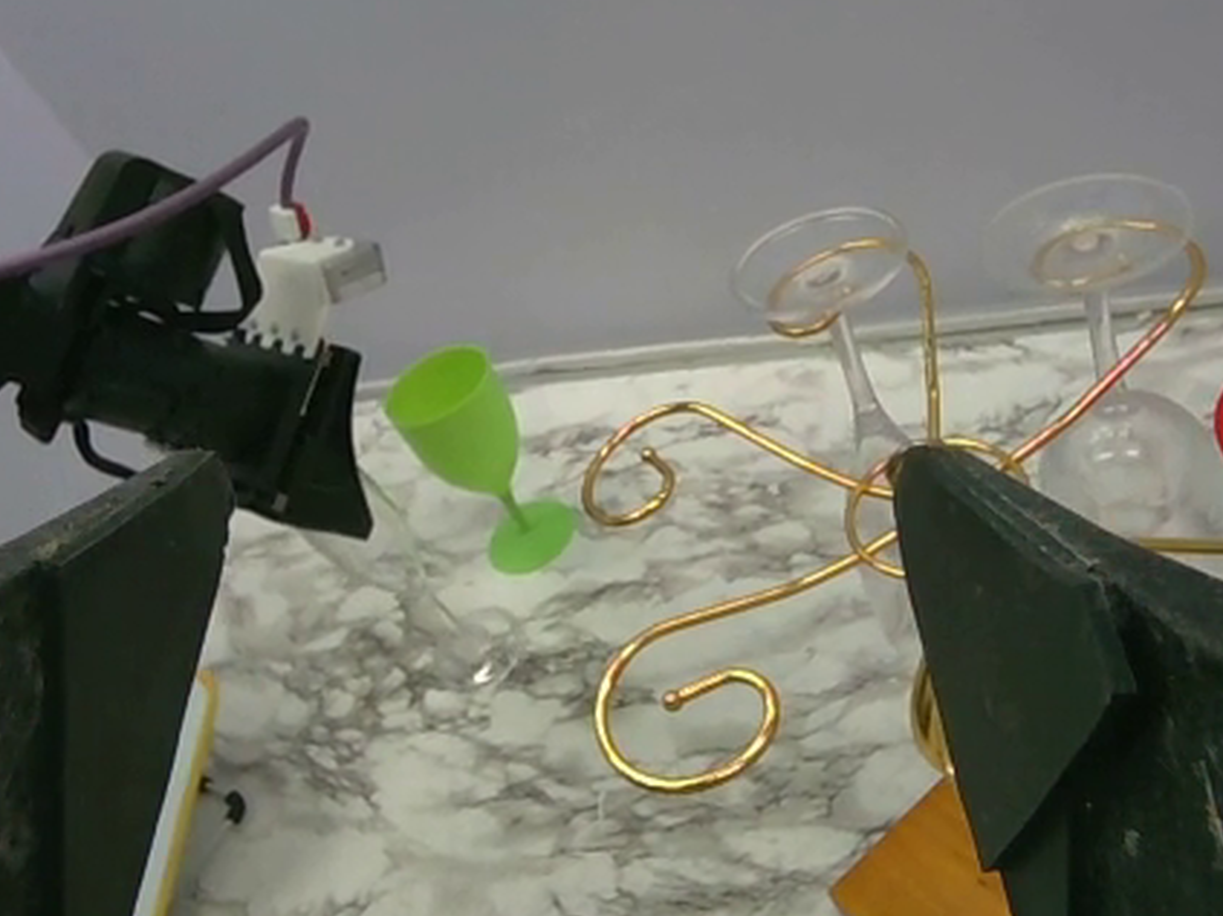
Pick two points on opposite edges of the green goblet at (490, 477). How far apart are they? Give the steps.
Physical size ≈ 18.5 cm
Edge pixels: (422, 358), (540, 564)
Size in the image = √((540 - 422)² + (564 - 358)²) = 237 px
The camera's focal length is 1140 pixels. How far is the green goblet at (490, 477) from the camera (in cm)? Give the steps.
Distance = focal length · physical size / size in the image = 1140 · 18.5 / 237 = 89.0 cm
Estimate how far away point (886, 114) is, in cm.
81.9
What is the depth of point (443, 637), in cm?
85.2
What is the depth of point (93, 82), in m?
1.03
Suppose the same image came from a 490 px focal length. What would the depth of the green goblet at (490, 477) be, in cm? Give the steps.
Distance = focal length · physical size / size in the image = 490 · 18.5 / 237 = 38.2 cm
